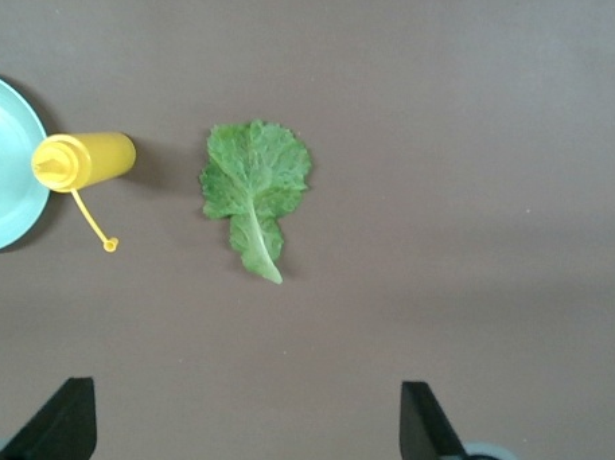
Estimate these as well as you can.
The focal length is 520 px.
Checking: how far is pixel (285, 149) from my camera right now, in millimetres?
Looks like 547 millimetres.
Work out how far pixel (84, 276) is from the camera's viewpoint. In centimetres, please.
Depth: 57.9 centimetres.
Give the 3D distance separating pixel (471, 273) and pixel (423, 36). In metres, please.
Close to 0.264 metres.
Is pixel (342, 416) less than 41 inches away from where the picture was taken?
Yes
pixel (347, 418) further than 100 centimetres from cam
No
